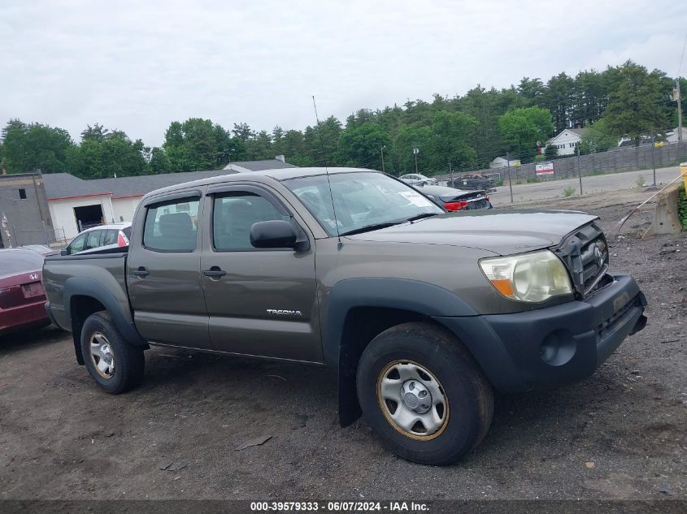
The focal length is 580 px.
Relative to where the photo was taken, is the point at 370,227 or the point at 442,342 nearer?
the point at 442,342

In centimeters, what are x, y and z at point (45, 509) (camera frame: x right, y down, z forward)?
(-188, 160, 367)

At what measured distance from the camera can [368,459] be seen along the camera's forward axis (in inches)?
146

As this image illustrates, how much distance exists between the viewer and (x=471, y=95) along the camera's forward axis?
241 ft

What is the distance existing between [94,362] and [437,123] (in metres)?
30.0

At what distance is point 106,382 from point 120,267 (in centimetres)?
126

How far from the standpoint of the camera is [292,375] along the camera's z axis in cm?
555

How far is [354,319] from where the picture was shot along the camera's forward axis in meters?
3.74

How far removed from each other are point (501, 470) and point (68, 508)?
2675mm

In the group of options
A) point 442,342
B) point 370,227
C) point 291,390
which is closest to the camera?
point 442,342

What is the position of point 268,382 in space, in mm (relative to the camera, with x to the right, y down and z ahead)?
(-704, 1186, 5461)

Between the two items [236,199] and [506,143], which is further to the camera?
[506,143]

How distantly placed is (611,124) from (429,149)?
44.9 m

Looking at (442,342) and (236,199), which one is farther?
(236,199)

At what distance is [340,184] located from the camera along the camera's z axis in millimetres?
4586

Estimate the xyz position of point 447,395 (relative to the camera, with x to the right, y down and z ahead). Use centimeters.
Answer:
(59, 79, 330)

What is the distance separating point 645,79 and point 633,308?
63.1m

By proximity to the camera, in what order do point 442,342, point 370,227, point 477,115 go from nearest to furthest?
1. point 442,342
2. point 370,227
3. point 477,115

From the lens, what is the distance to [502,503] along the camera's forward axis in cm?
302

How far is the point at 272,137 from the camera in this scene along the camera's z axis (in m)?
19.6

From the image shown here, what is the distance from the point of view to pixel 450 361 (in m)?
3.28

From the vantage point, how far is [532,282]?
3.21 metres

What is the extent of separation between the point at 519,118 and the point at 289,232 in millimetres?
76334
